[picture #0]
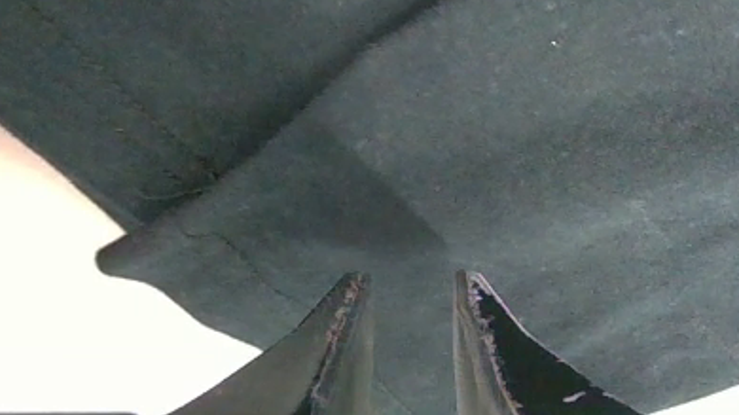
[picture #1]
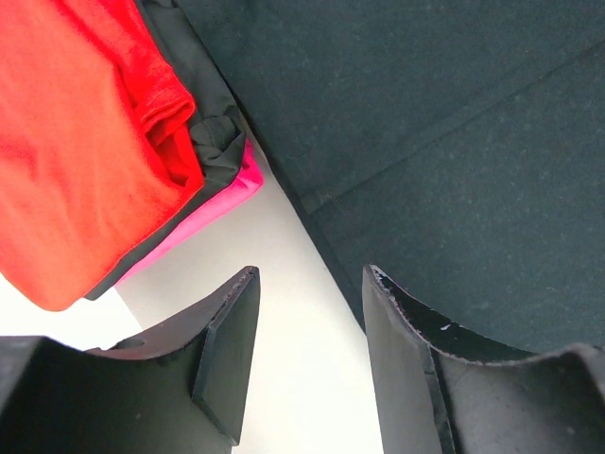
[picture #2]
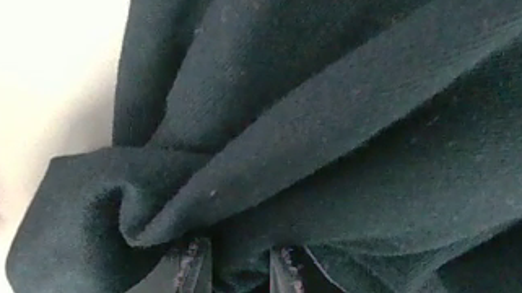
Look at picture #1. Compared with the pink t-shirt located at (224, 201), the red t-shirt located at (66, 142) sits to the left in the photo.
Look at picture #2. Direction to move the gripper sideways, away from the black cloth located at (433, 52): left.
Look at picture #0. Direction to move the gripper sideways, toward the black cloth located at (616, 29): right.
